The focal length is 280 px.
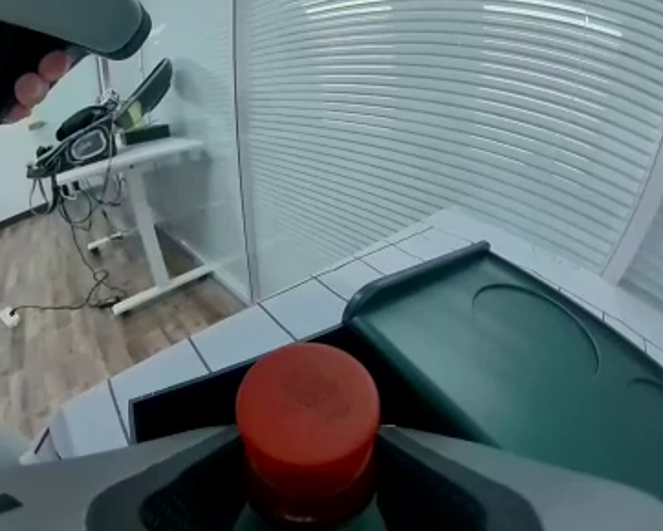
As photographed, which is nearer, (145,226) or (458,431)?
(458,431)

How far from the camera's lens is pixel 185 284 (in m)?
1.448

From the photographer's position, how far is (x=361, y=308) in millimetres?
137

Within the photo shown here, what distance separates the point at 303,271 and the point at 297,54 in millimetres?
690

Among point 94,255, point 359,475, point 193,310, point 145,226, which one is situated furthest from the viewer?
point 94,255

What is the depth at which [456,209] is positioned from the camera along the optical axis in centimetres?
53.4

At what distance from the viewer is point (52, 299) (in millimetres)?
1202

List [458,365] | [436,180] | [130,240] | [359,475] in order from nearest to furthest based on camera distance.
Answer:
[359,475]
[458,365]
[436,180]
[130,240]

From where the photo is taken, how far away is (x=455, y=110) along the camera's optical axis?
488mm

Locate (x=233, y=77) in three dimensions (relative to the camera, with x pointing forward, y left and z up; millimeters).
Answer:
(853, 332, 671)

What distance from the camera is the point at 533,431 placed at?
89 mm

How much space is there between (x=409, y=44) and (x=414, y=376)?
2.097 ft

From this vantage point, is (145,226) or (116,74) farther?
(116,74)

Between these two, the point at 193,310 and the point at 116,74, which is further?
the point at 116,74

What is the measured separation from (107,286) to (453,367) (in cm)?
184.5

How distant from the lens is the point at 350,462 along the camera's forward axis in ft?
0.235

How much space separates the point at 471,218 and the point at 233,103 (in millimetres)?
888

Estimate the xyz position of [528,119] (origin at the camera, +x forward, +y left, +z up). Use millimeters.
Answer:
(408, -343, 258)

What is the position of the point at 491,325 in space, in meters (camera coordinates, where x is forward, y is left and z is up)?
(0.142, -0.090, -0.032)

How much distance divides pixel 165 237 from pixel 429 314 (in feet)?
7.176

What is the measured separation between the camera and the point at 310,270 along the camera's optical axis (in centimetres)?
95.9

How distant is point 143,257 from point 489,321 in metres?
1.998

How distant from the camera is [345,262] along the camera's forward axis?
1.037 feet
